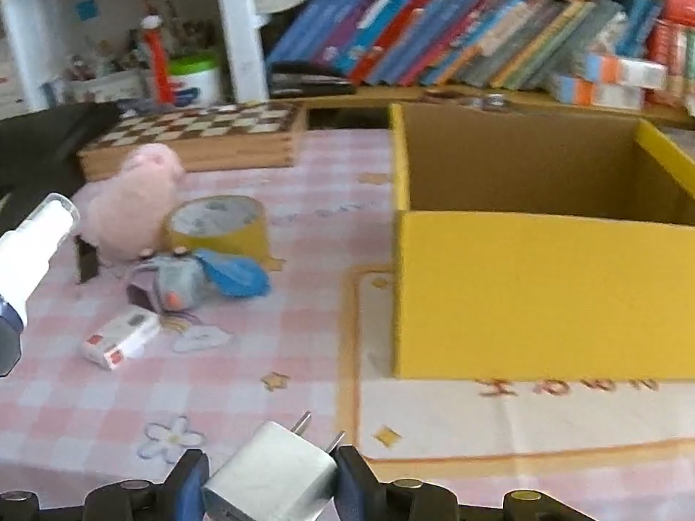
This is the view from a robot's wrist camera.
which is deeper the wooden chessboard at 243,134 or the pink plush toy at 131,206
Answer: The wooden chessboard is the farther one.
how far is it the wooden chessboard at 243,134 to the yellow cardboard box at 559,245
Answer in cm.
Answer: Estimated: 45 centimetres.
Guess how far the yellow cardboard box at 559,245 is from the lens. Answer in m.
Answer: About 0.26 metres.
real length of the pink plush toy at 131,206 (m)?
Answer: About 0.11 metres.
